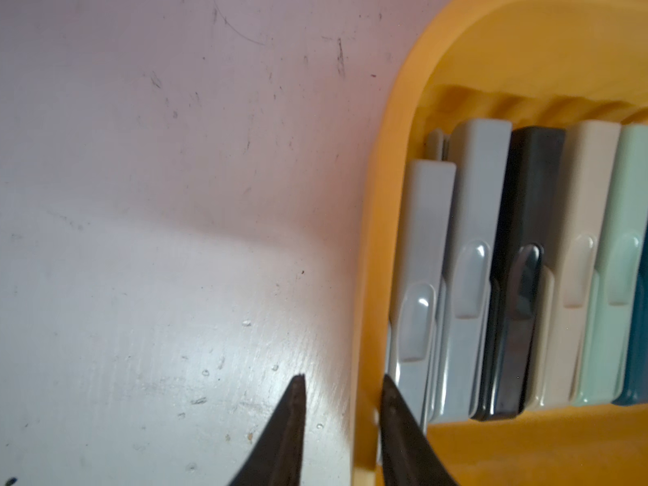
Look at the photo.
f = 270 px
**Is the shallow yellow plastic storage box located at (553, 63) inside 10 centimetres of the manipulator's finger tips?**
no

